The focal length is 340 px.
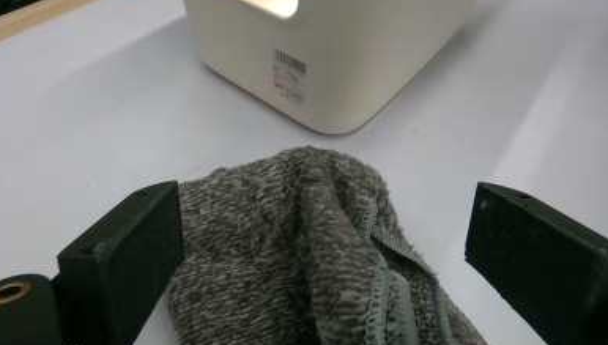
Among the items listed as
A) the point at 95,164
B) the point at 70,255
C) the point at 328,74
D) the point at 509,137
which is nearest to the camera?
the point at 70,255

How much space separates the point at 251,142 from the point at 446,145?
14.8 cm

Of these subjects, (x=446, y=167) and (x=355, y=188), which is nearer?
(x=355, y=188)

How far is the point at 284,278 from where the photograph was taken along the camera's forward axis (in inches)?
6.26

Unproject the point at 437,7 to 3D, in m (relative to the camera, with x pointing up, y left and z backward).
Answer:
(0.117, -0.094, -0.243)

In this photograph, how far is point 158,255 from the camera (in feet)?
0.269

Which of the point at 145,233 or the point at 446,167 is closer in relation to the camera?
the point at 145,233

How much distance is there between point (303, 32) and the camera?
194 mm

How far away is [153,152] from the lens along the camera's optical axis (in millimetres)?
244

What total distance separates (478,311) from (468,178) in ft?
0.306

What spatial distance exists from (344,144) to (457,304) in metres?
0.129

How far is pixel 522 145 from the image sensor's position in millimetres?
268

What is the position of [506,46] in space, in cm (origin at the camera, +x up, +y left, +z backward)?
(12.8, -20.5, -35.1)

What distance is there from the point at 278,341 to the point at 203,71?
237mm

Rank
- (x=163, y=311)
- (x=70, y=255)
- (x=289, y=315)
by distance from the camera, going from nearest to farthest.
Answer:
(x=70, y=255)
(x=289, y=315)
(x=163, y=311)

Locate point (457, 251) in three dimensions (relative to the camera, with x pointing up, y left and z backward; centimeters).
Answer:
(-4.8, -9.4, -21.1)

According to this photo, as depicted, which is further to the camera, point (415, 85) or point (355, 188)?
point (415, 85)

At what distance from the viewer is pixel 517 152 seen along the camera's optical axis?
10.39 inches

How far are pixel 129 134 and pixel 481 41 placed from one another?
0.345m

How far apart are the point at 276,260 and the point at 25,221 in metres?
0.164

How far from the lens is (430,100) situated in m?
0.295

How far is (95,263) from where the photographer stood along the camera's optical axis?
0.060m

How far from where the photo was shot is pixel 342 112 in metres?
0.238
